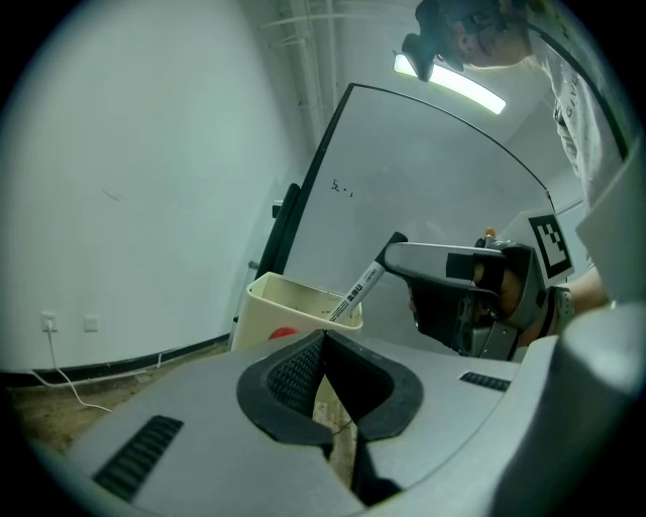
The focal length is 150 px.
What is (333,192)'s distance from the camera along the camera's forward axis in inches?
10.63

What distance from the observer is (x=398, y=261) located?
13.0 centimetres

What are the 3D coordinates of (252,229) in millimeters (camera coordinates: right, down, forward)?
(-806, -330, 1671)

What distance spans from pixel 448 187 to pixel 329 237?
0.31 meters

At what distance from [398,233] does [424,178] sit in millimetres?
255

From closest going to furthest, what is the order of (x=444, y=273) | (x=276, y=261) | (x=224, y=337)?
(x=444, y=273)
(x=276, y=261)
(x=224, y=337)

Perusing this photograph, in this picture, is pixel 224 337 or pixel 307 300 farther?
pixel 224 337

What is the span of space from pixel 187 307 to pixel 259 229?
1.17 meters

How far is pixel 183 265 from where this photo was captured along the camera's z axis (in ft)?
3.08

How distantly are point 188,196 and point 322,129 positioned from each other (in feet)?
6.99

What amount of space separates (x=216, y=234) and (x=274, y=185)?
3.234 feet

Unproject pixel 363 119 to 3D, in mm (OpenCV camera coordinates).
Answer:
(113, -374, 320)

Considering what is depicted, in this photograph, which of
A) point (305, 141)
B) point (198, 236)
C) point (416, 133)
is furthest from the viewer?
point (305, 141)

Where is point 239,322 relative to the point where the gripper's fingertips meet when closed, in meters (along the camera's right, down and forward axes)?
(-0.084, 0.007, 0.015)

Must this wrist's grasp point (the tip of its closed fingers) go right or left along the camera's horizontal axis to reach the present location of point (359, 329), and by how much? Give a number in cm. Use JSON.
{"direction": "right", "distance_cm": 2.7}

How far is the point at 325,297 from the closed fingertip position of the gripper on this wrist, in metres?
0.07

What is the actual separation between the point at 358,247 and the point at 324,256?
59 mm

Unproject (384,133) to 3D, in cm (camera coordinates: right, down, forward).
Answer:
(15.7, -31.5, 30.8)

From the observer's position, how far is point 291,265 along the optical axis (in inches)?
9.62

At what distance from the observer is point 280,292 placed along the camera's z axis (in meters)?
0.18

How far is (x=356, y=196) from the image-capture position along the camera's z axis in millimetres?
268

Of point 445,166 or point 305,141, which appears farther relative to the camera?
point 305,141

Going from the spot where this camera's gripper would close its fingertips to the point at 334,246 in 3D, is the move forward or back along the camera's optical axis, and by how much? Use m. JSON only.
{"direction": "forward", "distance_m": 0.140}

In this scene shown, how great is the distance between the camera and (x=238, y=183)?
49.39 inches

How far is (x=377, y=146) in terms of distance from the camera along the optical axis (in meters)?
0.30

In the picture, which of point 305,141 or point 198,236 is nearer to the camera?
point 198,236

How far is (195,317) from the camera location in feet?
3.69
